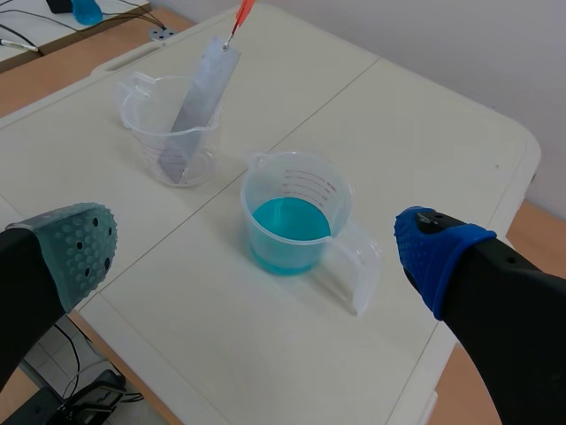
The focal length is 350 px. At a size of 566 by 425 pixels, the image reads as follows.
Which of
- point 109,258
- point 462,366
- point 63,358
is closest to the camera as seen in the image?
point 109,258

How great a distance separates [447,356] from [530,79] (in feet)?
1.719

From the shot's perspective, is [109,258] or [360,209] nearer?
[109,258]

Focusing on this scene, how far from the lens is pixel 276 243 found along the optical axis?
0.899 feet

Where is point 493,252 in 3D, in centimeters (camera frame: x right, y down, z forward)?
(4.8, 1.0, 8.0)

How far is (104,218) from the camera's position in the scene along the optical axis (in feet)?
0.337

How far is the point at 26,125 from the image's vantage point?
0.412m

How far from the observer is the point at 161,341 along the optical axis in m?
0.286

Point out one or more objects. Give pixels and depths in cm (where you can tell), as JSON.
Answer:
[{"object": "plate", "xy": [199, 96], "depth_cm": 34.9}, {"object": "blue beaker", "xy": [291, 218]}]

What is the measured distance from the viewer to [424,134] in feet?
1.552

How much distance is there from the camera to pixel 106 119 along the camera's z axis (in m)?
0.432

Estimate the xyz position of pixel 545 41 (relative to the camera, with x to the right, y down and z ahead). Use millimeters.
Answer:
(406, -266, 537)

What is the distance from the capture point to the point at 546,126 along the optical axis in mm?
611

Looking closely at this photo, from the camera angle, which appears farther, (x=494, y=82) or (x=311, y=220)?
(x=494, y=82)

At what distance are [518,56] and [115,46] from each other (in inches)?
35.49

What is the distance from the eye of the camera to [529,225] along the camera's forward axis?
2.312 feet

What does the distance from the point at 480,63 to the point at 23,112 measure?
0.713 metres

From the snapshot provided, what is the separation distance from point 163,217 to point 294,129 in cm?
20.3
